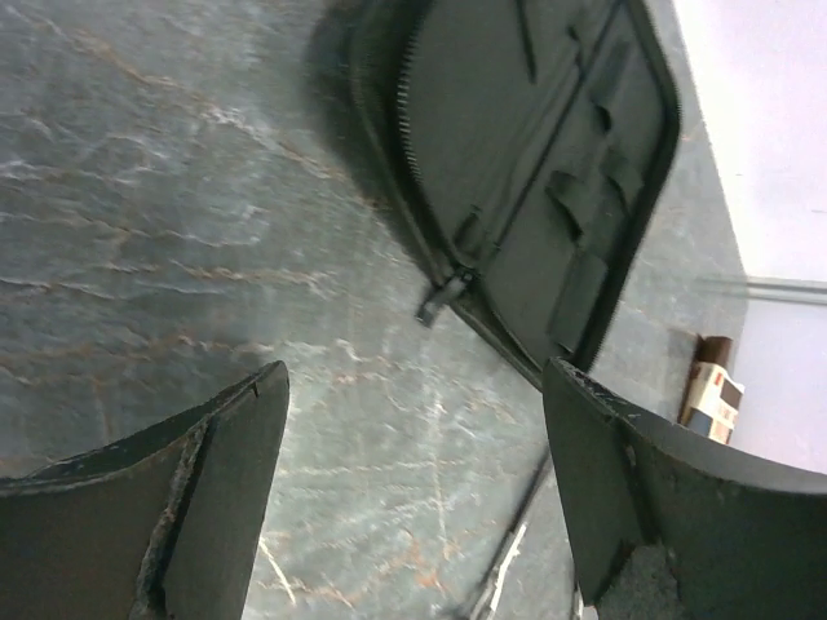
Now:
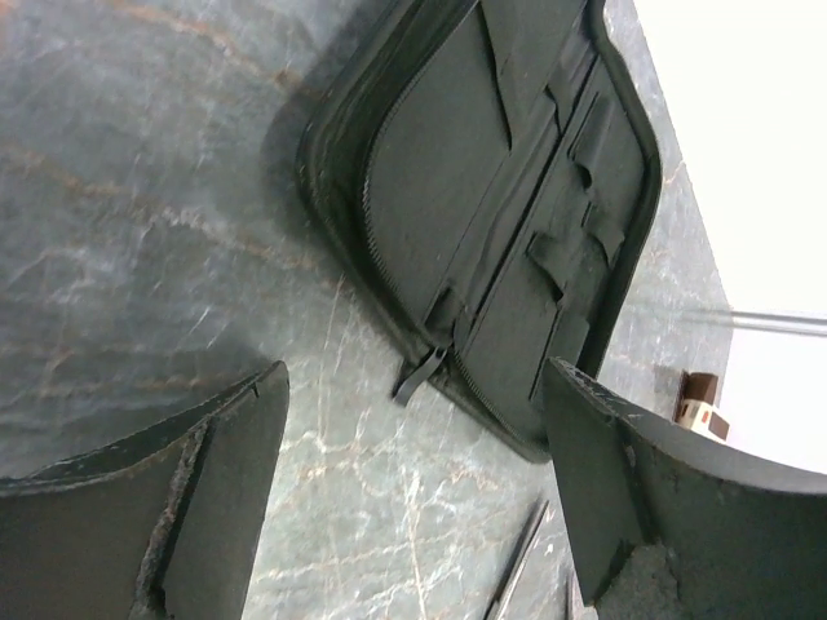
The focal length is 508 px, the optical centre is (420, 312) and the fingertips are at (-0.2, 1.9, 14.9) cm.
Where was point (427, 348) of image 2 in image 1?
[452, 271]
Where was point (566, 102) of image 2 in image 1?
[588, 44]
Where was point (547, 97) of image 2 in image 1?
[570, 36]
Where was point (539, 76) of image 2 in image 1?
[563, 14]
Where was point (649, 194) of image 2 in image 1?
[668, 143]
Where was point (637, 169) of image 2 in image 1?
[657, 118]
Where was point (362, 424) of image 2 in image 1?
[390, 339]
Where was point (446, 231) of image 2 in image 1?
[473, 156]
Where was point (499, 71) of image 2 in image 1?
[525, 0]
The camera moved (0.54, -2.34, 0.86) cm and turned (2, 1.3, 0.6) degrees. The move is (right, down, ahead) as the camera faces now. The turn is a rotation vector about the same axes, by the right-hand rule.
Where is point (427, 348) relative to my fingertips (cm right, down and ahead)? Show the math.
Match in image 1: (452, 271)
Lens distortion: small
Corrected for the turn = (452, 271) rotated by (-2, -1.3, -0.6) degrees = (440, 289)
Parallax in y = 289 - 348 = -59 px
Pixels from centre = 289 - 312 = -23 px
Depth = (focal length * move down - pixels from centre * move ahead) / parallax = (508 * (-2.34) - (-23) * 0.86) / (-59) = (-1188.72 - (-19.78)) / (-59) = -1168.94 / (-59) = 19.8 cm
Right of the camera = (x - centre x) * depth / focal length = (427 - 420) * 19.8 / 508 = 0.3 cm
Down from the camera = (y - centre y) * depth / focal length = (348 - 312) * 19.8 / 508 = 1.4 cm
From the fingertips = (right, down, depth) - fingertips = (0.3, 1.4, 19.8) - (-0.2, 1.9, 14.9) = (0.5, -0.5, 4.9) cm
Between the fingers? no
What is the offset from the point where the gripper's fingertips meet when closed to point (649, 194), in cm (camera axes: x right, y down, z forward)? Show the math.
Match in image 1: (668, 143)
Lens distortion: small
Corrected for the turn = (668, 143) rotated by (-2, -1.3, -0.6) degrees = (650, 162)
Parallax in y = 162 - 194 = -32 px
Pixels from centre = 162 - 312 = -150 px
Depth = (focal length * move down - pixels from centre * move ahead) / parallax = (508 * (-2.34) - (-150) * 0.86) / (-32) = (-1188.72 - (-129)) / (-32) = -1059.72 / (-32) = 33.1 cm
Right of the camera = (x - centre x) * depth / focal length = (649 - 420) * 33.1 / 508 = 14.9 cm
Down from the camera = (y - centre y) * depth / focal length = (194 - 312) * 33.1 / 508 = -7.7 cm
From the fingertips = (right, down, depth) - fingertips = (14.9, -7.7, 33.1) - (-0.2, 1.9, 14.9) = (15.1, -9.6, 18.2) cm
Between the fingers? no
